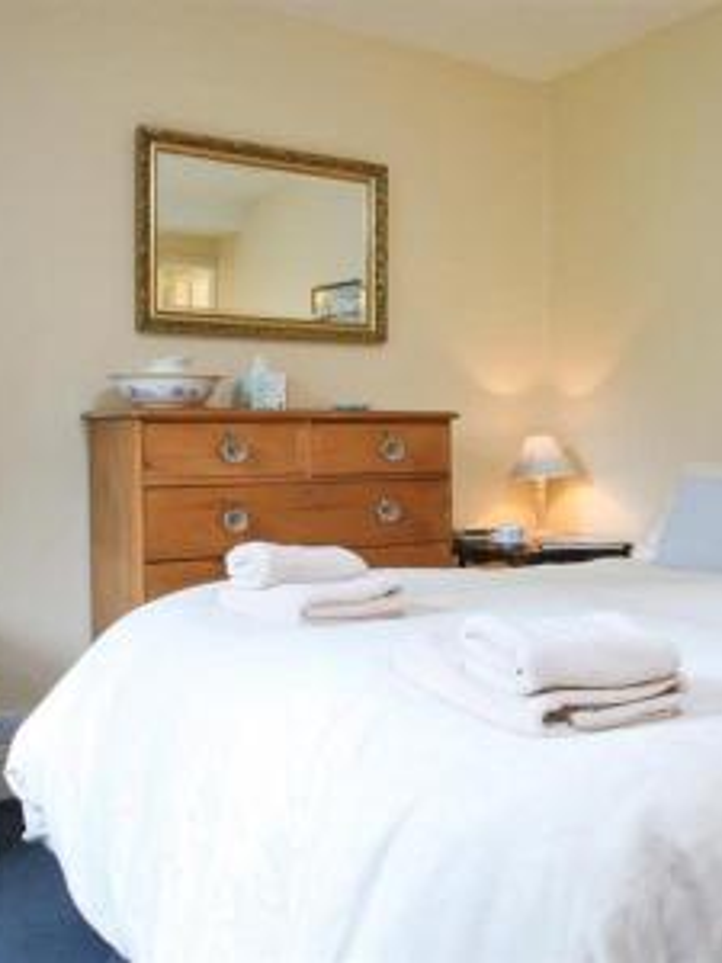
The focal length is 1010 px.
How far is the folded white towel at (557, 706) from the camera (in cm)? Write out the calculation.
Opposite edges: (397, 660), (681, 708)
Actual span ≈ 35.9 cm
Span in pixels = sqrt((681 - 397)^2 + (708 - 660)^2) = 288 px
Distance from the camera = focal length * actual span / span in pixels = 1010 * 35.9 / 288 = 125.9 cm
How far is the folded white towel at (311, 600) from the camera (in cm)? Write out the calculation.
Opposite edges: (221, 605), (399, 593)
Actual span ≈ 34.9 cm
Span in pixels = sqrt((399 - 221)^2 + (605 - 593)^2) = 178 px
Distance from the camera = focal length * actual span / span in pixels = 1010 * 34.9 / 178 = 198.0 cm
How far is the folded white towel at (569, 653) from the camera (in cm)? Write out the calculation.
Opposite edges: (465, 655), (677, 649)
Actual span ≈ 27.2 cm
Span in pixels = sqrt((677 - 465)^2 + (655 - 649)^2) = 212 px
Distance from the camera = focal length * actual span / span in pixels = 1010 * 27.2 / 212 = 129.6 cm
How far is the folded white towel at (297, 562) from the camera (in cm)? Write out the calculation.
Opposite edges: (224, 566), (369, 566)
Actual span ≈ 30.2 cm
Span in pixels = 369 - 224 = 145 px
Distance from the camera = focal length * actual span / span in pixels = 1010 * 30.2 / 145 = 210.4 cm
